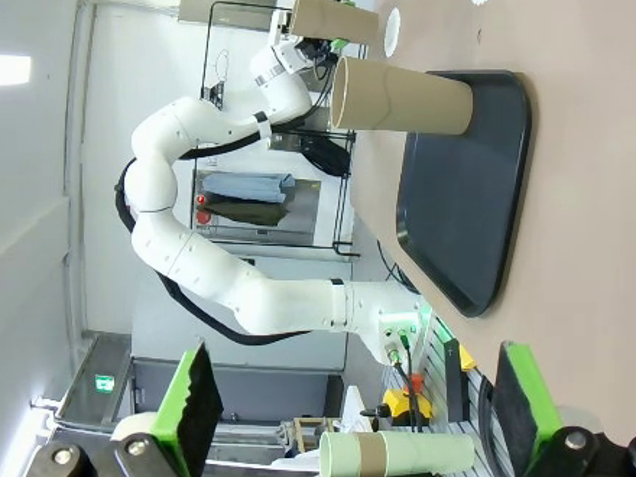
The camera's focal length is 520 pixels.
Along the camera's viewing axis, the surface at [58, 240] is 12.6 feet out.
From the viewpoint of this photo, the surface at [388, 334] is 3.5 feet away.
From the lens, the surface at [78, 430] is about 11.3 feet away.
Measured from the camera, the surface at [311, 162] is 13.9 feet away.
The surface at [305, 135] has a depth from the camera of 13.7 feet.
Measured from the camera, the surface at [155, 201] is 3.3 feet away.
